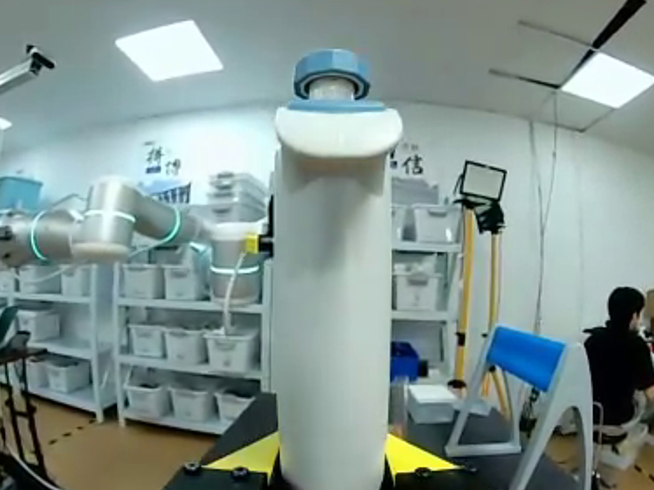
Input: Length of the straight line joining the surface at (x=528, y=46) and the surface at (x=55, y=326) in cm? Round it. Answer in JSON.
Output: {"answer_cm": 431}
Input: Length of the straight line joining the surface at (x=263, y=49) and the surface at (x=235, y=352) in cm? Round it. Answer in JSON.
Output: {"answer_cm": 198}
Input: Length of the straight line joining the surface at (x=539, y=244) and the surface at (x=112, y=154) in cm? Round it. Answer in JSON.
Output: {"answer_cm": 386}
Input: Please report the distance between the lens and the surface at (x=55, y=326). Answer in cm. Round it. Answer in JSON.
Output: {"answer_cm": 266}
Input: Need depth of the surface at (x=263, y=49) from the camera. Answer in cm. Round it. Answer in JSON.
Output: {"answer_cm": 224}
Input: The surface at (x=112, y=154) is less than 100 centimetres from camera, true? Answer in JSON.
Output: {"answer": false}
